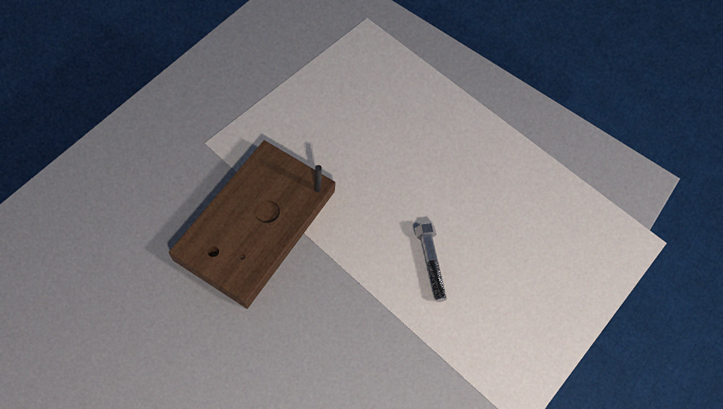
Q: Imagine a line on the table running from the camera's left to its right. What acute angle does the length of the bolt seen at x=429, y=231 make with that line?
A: Roughly 81°
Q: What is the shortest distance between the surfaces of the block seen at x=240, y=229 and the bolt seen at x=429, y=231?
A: Roughly 0.09 meters
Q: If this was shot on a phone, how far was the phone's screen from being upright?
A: Roughly 63°
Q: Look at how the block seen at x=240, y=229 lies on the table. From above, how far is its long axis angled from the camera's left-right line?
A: Roughly 58°
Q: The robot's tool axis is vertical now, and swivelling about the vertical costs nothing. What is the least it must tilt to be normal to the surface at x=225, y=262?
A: Roughly 0°
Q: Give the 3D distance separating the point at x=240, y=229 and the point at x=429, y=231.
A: Roughly 0.19 meters
